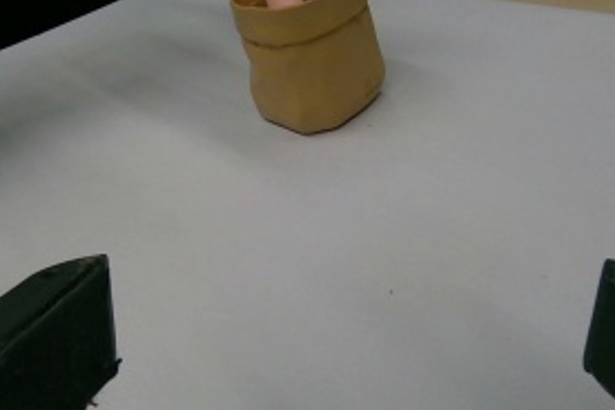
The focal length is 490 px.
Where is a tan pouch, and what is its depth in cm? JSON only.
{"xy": [308, 41], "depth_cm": 25.4}
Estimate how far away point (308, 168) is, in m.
0.27
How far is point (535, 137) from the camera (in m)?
0.26
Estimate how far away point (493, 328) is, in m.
0.18
